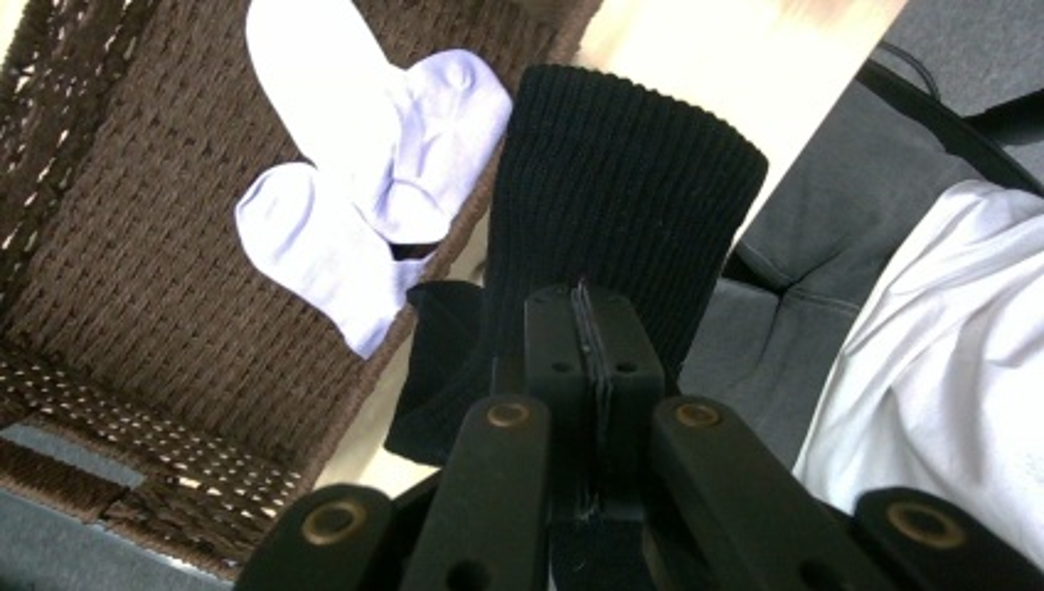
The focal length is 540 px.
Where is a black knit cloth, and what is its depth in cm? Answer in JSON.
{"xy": [629, 178], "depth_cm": 14.8}
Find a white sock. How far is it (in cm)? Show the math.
Position in the image: (313, 245)
Edge pixels: (294, 289), (358, 214)
Span in the image = sqrt((358 - 294)^2 + (289 - 214)^2) = 99 px
Actual span ≈ 7.2 cm
Depth = focal length * actual span / span in the image = 540 * 7.2 / 99 = 39.3 cm
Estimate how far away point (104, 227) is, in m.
0.36
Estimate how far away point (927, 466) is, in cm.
41.8
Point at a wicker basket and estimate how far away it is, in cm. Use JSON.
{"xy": [171, 363], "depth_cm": 39.0}
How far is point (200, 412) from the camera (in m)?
0.40
